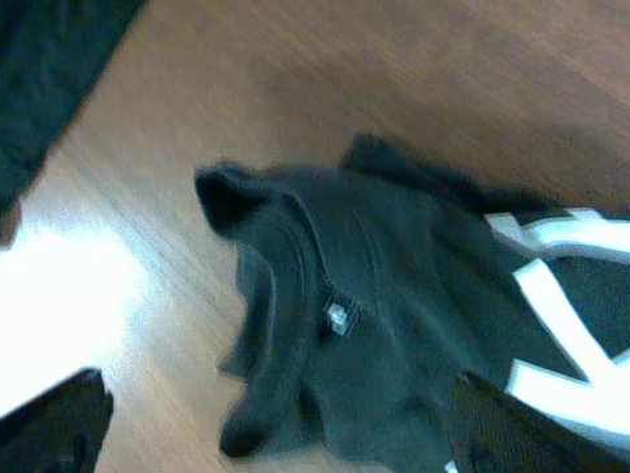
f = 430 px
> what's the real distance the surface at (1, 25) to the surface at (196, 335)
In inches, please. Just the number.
13.6
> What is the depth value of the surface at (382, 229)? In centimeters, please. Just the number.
18.2
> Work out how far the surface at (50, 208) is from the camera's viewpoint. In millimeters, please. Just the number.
349
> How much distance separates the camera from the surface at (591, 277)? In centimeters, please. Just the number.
18.4
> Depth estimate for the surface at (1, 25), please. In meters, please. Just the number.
0.369
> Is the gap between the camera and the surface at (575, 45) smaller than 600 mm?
yes
